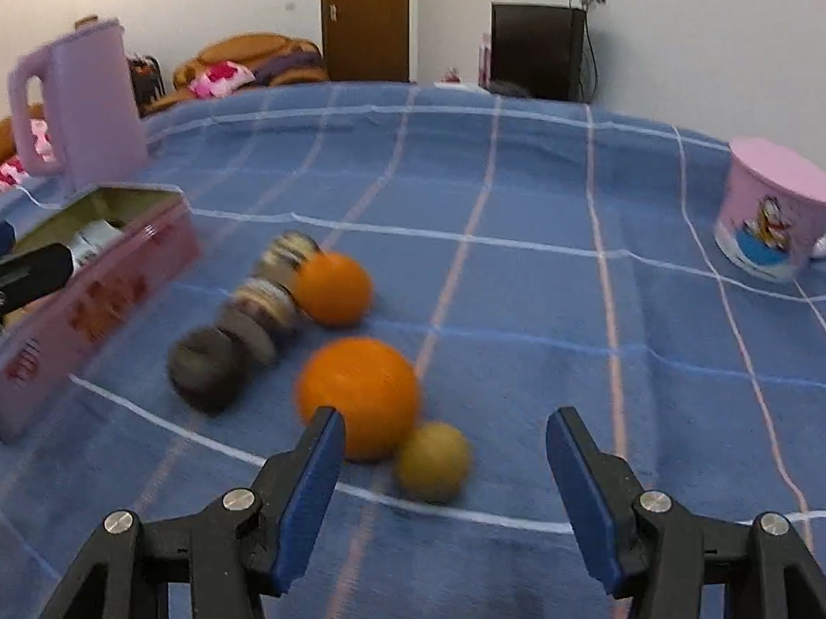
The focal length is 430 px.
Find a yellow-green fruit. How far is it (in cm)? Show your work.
Position in the image: (436, 458)
Edges: (399, 450), (468, 473)
Size in the image = sqrt((468 - 399)^2 + (473 - 450)^2) = 73 px
Physical size ≈ 2.4 cm
Distance = focal length * physical size / size in the image = 430 * 2.4 / 73 = 14.1 cm
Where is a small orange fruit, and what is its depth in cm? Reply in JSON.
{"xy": [358, 376], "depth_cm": 14.6}
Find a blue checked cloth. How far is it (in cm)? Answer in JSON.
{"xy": [537, 249], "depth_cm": 27.6}
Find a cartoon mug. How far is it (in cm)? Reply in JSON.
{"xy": [780, 213], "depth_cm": 22.8}
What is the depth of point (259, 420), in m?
0.167
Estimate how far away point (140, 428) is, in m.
0.156
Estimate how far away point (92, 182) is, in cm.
39.0
